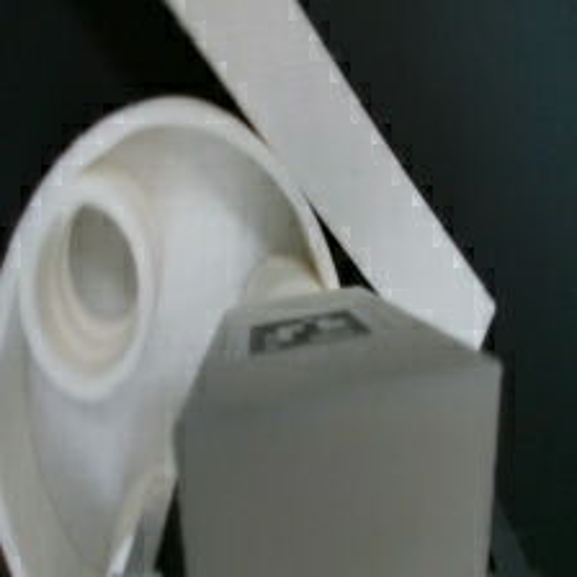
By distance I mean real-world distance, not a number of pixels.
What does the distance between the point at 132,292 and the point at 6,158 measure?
0.04 meters

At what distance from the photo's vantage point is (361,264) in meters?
0.12

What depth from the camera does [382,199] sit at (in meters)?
0.12

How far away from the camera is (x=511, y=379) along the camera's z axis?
0.17 m

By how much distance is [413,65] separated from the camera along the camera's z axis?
0.14 meters

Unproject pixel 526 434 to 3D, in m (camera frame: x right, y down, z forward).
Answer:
(0.098, 0.035, 0.171)

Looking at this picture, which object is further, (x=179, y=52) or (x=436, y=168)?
(x=436, y=168)

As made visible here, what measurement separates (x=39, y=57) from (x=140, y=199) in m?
0.04

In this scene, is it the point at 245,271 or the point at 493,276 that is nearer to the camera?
the point at 245,271

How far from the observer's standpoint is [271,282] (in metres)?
0.12

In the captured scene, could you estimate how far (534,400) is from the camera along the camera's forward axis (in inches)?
6.66

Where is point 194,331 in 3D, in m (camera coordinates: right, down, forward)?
(-0.032, 0.009, 0.133)

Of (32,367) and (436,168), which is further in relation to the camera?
(436,168)

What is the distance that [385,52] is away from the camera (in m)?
0.14

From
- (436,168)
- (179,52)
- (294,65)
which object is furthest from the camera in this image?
(436,168)

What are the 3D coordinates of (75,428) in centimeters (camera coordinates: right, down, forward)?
(-6.9, 2.6, 13.1)

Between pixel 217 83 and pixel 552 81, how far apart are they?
12.2 cm

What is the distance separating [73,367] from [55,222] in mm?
22

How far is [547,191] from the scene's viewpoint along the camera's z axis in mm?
157

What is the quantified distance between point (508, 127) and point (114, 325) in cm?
14.1

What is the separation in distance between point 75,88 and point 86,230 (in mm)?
24

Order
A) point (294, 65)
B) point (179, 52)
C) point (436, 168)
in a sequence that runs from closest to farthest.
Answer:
point (294, 65) → point (179, 52) → point (436, 168)

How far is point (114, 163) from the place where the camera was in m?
0.11
